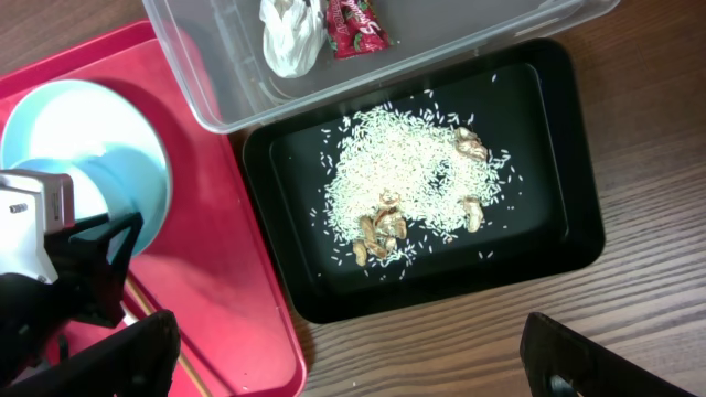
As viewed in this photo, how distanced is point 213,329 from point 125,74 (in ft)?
0.91

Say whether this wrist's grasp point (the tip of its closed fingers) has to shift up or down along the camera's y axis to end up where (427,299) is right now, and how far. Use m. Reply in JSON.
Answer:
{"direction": "down", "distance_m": 0.058}

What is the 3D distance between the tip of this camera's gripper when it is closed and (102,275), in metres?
0.25

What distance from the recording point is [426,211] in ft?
1.09

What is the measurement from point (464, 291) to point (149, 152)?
0.33 meters

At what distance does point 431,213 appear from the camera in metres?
0.33

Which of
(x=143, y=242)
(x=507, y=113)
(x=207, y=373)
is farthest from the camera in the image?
(x=207, y=373)

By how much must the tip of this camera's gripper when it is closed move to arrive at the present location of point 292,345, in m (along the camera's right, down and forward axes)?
(-0.060, 0.121, 0.282)

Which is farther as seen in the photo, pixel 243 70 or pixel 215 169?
pixel 215 169

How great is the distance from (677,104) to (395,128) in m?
0.23

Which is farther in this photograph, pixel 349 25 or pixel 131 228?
pixel 131 228

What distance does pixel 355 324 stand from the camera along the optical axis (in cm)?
36.6

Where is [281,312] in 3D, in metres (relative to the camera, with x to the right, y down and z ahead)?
(-0.069, 0.117, 0.365)

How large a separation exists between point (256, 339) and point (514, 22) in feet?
1.20

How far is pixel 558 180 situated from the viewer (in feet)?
1.03

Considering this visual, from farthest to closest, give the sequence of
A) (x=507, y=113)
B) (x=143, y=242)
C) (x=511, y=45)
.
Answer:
(x=143, y=242) > (x=507, y=113) > (x=511, y=45)

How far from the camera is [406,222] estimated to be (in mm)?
336

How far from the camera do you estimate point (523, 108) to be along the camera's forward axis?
30.6 cm

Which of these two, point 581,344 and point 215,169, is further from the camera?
point 215,169

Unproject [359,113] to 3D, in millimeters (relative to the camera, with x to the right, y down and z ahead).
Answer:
(9, -77, 325)

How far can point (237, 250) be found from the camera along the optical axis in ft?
1.20

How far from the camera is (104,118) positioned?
353 mm

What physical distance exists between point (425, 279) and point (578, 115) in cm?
19.0

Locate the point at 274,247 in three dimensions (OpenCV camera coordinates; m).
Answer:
(-0.069, 0.045, 0.326)

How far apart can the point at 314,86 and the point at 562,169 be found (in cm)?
22.9

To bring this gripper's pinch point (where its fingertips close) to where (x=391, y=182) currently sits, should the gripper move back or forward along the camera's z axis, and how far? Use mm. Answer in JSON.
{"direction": "forward", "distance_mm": 236}

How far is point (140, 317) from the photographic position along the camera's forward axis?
0.40 m
